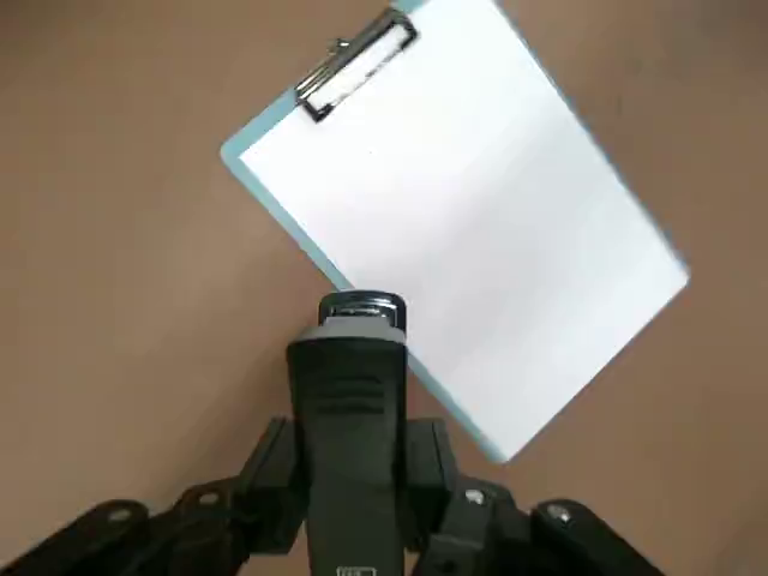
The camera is 32.6 cm above the tabletop.
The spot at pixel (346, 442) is 21.3 cm above the tabletop.
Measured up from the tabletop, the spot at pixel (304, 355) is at 21.5 cm.
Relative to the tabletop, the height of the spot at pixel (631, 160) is 0.0 cm.
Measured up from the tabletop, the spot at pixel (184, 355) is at 0.0 cm.
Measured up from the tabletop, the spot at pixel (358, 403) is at 21.6 cm.
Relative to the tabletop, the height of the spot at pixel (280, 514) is 22.1 cm.
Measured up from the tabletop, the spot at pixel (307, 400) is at 21.3 cm.
